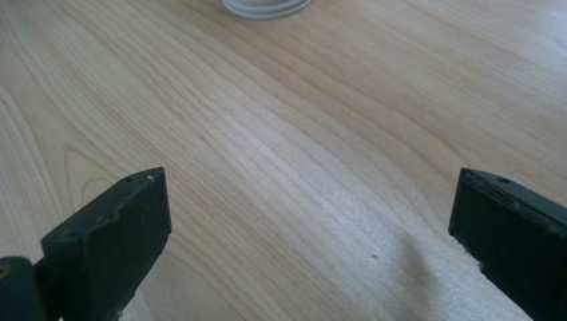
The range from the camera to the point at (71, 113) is 17.5 cm.
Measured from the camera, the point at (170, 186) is 14.2 cm away.
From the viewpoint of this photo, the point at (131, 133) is 16.2 cm away.
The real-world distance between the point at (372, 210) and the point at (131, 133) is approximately 13.3 cm.
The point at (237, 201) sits 13.5 cm from the camera.
